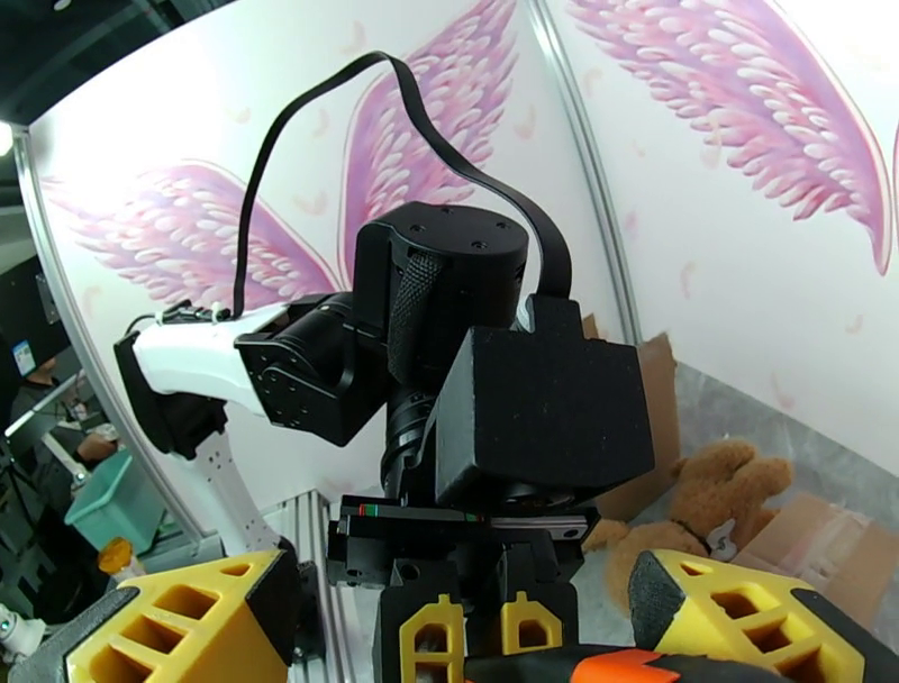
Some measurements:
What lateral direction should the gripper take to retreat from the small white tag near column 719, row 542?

left

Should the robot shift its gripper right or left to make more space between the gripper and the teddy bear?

left

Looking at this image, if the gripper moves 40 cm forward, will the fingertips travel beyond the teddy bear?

yes

